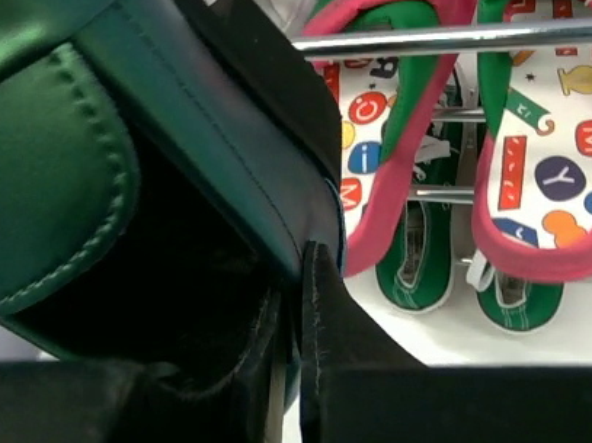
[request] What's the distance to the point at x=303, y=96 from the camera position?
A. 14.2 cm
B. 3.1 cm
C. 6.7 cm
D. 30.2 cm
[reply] A. 14.2 cm
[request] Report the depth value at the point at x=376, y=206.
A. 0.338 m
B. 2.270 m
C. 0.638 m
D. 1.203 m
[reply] A. 0.338 m
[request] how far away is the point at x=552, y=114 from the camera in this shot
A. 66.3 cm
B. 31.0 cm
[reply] B. 31.0 cm
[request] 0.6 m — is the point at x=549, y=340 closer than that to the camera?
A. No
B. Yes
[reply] B. Yes
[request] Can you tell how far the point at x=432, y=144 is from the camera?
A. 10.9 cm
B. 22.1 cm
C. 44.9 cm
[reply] C. 44.9 cm
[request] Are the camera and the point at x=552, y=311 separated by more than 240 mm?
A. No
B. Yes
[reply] B. Yes
